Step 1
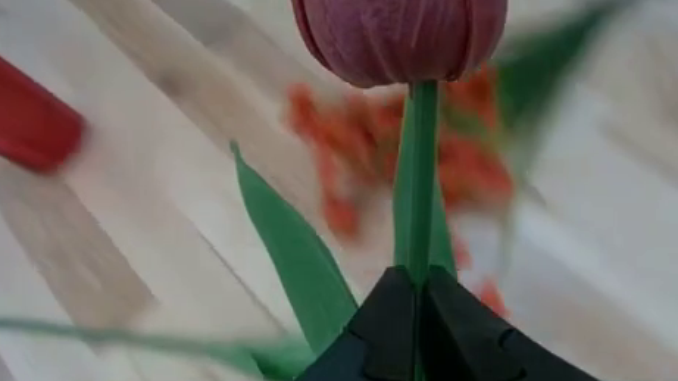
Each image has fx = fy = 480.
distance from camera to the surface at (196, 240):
0.292 m
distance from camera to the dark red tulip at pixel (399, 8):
0.085 m
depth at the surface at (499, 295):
0.237 m
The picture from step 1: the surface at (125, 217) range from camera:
0.311 m
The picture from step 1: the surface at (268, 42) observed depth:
0.337 m
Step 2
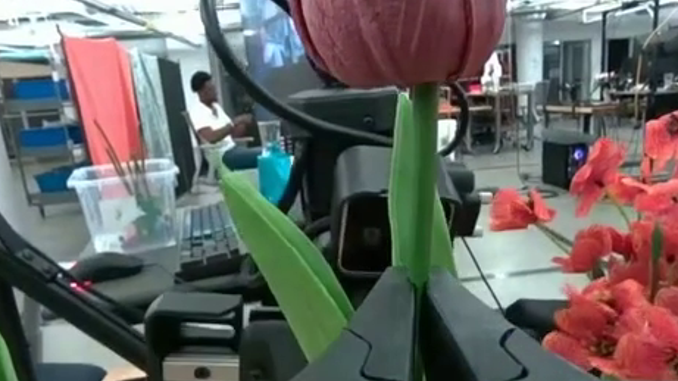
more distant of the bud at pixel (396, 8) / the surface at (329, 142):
the surface at (329, 142)
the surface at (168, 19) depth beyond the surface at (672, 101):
0.809 m
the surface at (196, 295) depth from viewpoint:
0.189 m
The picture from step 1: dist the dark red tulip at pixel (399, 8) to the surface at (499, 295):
0.189 m
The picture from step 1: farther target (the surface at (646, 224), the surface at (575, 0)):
the surface at (575, 0)
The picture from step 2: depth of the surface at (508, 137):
5.461 m
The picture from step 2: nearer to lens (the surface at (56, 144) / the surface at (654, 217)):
the surface at (654, 217)
